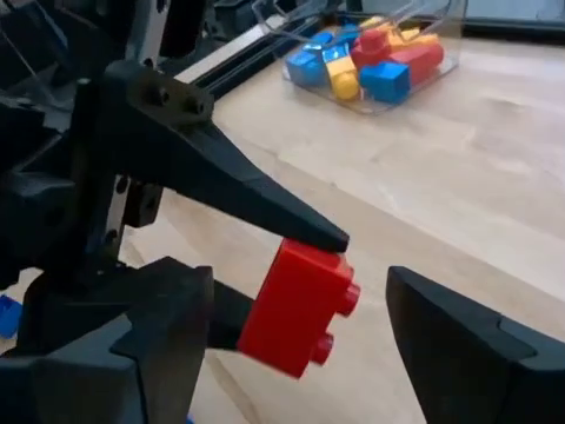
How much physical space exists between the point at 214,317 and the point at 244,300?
0.020 meters

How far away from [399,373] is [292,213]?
0.185 meters

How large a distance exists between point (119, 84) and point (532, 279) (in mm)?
282

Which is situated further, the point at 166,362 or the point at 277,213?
the point at 277,213

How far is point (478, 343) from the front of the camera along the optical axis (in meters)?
0.067

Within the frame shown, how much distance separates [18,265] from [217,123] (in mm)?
462

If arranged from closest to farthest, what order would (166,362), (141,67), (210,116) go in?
(166,362) → (141,67) → (210,116)

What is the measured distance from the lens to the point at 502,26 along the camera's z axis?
1.566 feet

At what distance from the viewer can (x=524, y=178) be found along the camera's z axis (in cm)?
32.8

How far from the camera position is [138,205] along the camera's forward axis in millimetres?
146

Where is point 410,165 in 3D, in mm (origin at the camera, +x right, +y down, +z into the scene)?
(123, -45, 377)

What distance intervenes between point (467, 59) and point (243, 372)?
0.446 metres

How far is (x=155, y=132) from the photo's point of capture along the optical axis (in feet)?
0.345

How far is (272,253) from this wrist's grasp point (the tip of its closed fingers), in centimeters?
23.8

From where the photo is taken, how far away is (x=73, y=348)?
59mm

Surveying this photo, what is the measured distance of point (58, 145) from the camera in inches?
4.39

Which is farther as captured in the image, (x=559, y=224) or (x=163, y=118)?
(x=559, y=224)

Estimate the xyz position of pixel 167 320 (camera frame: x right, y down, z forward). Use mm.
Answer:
(-21, 20, 70)

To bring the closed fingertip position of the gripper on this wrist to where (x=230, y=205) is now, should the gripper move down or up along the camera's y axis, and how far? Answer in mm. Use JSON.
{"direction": "up", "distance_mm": 21}

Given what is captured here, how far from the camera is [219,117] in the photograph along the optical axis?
566 mm

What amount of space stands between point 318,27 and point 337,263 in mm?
667

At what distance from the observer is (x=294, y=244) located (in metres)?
0.110

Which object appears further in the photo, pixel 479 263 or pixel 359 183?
pixel 359 183

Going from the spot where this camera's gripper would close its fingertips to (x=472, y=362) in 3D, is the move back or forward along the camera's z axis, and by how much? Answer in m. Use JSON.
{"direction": "back", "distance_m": 0.040}

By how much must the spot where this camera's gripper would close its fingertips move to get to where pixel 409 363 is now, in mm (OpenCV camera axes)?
(25, 17, -17)

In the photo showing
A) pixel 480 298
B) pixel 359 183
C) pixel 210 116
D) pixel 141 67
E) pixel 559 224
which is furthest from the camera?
pixel 359 183

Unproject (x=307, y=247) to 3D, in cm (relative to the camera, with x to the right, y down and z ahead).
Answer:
(0.7, 1.0, 11.1)
